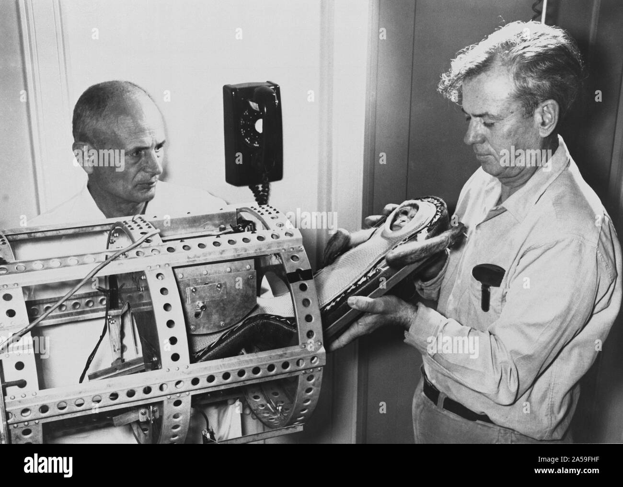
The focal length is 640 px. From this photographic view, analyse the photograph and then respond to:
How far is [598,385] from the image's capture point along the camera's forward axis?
5.42 feet

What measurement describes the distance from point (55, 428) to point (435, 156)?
1051mm

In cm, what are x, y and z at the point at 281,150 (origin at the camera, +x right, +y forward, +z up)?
(-7, 150, 22)

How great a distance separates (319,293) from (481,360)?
0.36 m

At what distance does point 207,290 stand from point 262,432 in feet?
0.94

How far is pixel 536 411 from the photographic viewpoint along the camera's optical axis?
4.43 ft

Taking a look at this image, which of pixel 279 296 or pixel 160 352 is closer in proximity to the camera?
pixel 160 352

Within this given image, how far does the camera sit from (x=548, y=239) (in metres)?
1.28

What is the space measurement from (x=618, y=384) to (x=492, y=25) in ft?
3.15

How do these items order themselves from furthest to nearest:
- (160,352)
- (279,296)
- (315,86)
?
1. (315,86)
2. (279,296)
3. (160,352)

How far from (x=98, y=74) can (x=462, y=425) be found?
1069mm

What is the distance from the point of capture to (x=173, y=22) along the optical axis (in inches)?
51.9

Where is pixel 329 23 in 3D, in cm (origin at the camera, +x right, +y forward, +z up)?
(4, 148, 51)

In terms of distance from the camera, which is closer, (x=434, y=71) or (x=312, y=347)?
(x=312, y=347)

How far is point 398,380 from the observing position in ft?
5.73

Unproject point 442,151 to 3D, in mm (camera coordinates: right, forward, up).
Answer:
(320, 1576, 226)

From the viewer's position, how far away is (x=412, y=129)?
1580mm

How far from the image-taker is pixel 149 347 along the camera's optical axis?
45.8 inches

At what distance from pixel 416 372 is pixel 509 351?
0.49 m

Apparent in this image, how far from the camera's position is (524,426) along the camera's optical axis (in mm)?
1356

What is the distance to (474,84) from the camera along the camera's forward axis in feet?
4.47

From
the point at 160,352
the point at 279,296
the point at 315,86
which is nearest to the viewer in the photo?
the point at 160,352
